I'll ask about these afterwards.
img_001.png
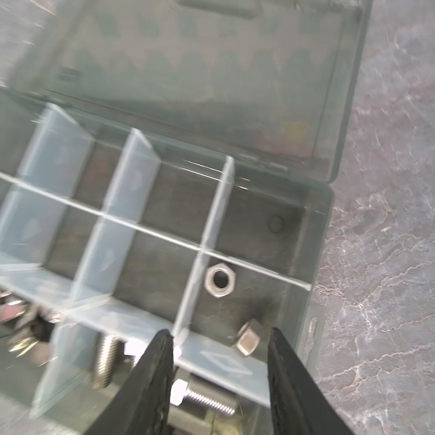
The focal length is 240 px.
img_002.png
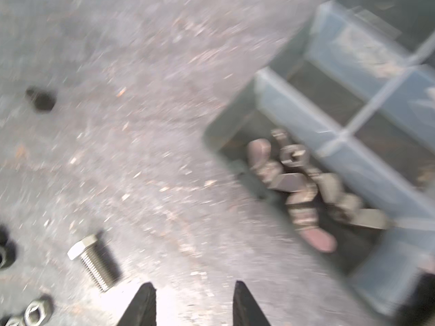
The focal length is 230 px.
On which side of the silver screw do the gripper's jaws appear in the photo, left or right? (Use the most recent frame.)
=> Right.
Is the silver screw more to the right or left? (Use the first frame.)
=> Left.
